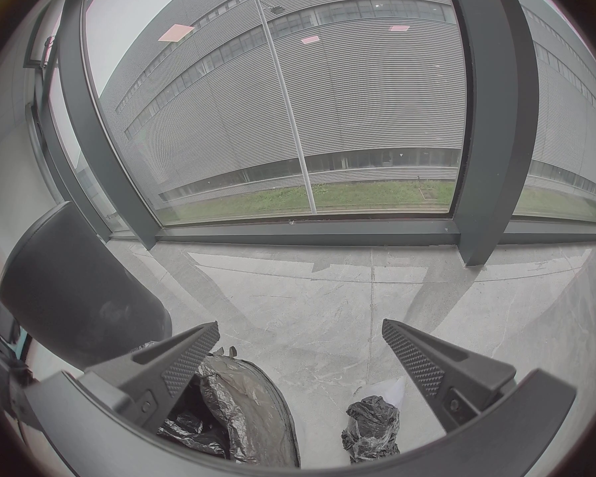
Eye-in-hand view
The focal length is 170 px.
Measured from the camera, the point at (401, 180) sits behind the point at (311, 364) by 5.0 inches.
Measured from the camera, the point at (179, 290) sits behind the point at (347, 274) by 3.8 inches.
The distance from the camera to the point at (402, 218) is 17.9 inches.
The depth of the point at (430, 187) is 15.6 inches.
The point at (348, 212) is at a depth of 20.4 inches.
